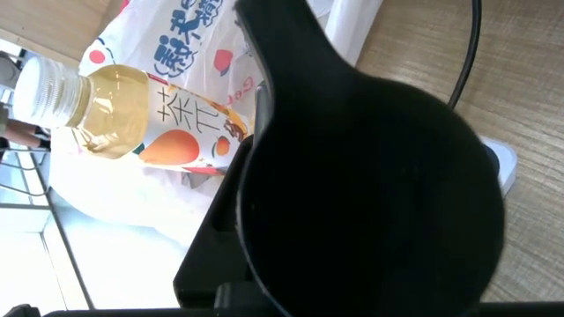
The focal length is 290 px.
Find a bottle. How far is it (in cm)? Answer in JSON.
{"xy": [128, 114], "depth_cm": 19.2}
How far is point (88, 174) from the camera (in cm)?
27.3
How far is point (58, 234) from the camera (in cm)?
217.4
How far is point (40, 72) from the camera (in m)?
0.161
